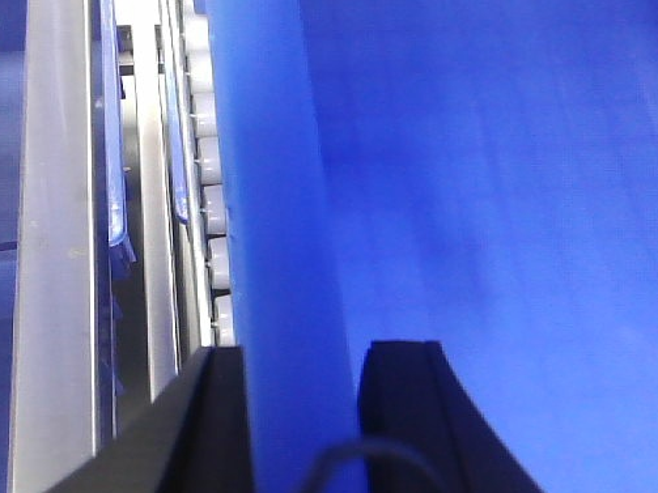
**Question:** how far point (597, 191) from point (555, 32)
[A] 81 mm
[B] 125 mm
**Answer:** [A]

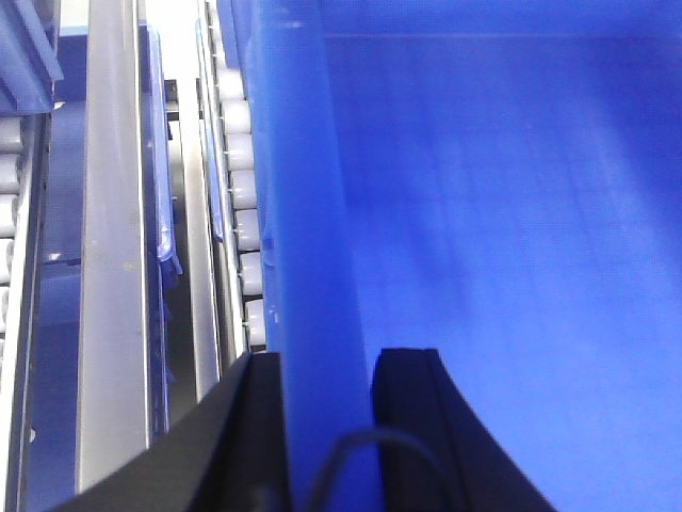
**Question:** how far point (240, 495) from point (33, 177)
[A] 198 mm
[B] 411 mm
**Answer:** [B]

